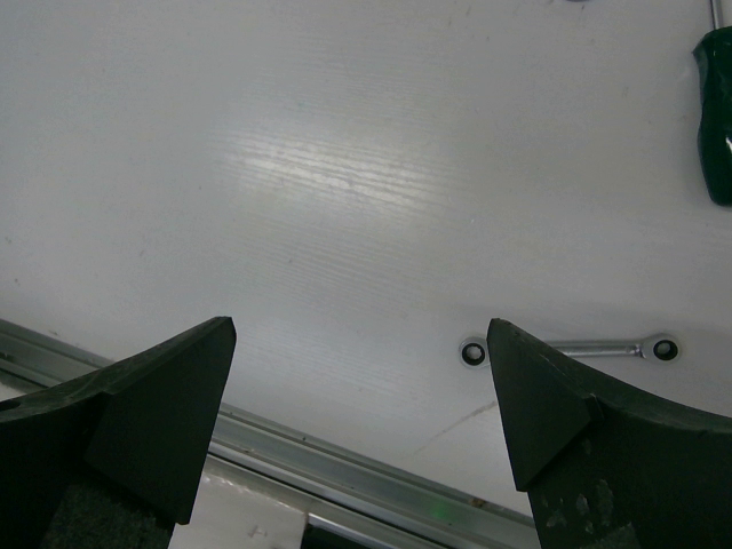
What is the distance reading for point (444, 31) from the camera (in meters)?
0.30

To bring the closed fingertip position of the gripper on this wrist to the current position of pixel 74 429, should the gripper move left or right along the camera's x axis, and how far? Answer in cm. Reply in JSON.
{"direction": "left", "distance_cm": 4.3}

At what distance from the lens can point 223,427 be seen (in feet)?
1.28

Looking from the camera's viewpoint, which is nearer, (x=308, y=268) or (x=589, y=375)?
(x=589, y=375)

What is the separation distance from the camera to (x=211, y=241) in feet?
1.22

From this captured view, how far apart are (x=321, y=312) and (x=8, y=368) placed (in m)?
0.36

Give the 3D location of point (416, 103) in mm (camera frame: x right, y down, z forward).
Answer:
(28, -117, 313)

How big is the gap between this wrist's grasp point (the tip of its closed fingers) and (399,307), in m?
0.18

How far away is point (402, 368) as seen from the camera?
0.34 metres

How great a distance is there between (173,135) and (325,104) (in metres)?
0.14

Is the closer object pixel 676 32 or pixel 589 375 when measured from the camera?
pixel 589 375

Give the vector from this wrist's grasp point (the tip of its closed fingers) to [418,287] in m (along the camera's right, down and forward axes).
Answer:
(0.036, -0.007, 0.177)

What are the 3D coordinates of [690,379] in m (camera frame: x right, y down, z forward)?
(0.199, 0.068, 0.281)

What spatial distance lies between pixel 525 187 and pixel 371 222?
110mm

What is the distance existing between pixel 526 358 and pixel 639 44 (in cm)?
25.8

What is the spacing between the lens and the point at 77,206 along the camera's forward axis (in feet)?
1.35

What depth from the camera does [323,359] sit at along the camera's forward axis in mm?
355

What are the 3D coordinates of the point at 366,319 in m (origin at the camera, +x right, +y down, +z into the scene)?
(-0.007, 0.037, 0.341)

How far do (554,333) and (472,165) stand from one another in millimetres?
127

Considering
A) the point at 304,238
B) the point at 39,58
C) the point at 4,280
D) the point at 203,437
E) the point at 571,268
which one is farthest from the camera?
the point at 4,280

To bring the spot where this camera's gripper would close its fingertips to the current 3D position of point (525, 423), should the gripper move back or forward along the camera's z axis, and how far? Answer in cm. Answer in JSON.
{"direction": "back", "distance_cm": 3.8}

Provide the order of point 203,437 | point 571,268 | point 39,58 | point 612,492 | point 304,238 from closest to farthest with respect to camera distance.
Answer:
1. point 612,492
2. point 203,437
3. point 571,268
4. point 304,238
5. point 39,58

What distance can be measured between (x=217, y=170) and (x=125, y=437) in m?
0.31

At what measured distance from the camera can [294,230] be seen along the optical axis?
0.35 meters

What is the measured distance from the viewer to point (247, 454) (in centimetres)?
38.8

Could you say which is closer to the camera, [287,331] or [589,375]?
[589,375]

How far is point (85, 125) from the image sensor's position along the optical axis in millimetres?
398
